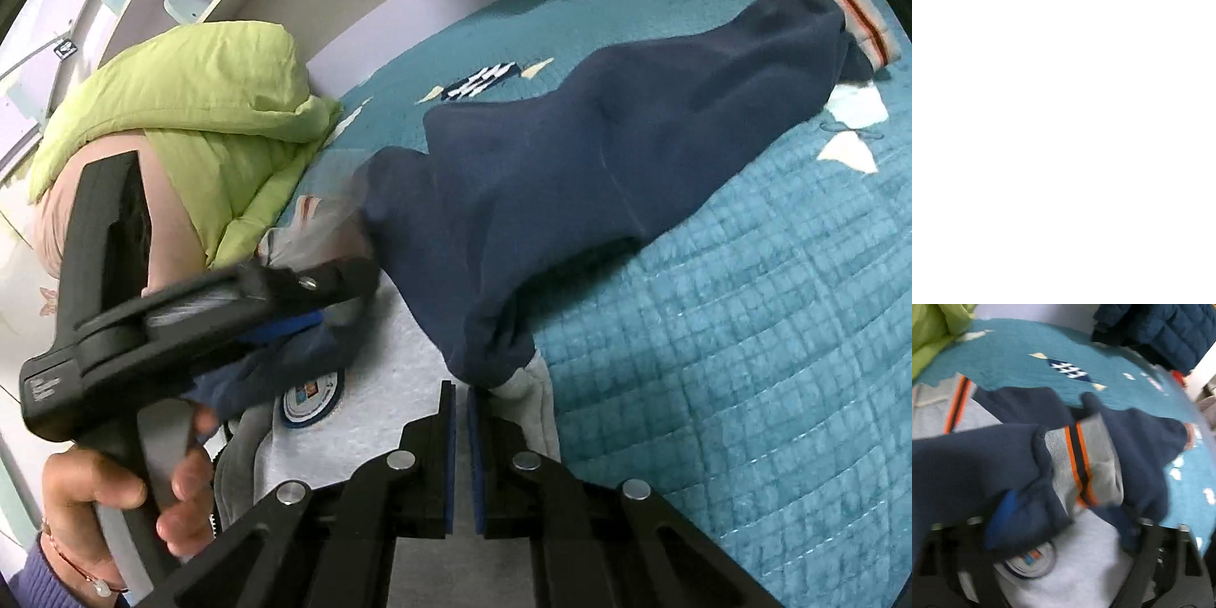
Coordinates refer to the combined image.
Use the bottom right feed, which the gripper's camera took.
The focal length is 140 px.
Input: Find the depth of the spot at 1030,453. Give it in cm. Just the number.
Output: 12.9
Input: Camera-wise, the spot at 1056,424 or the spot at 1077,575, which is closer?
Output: spot at 1077,575
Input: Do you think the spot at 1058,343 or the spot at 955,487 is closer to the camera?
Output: spot at 955,487
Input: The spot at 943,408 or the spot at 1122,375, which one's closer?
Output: spot at 943,408
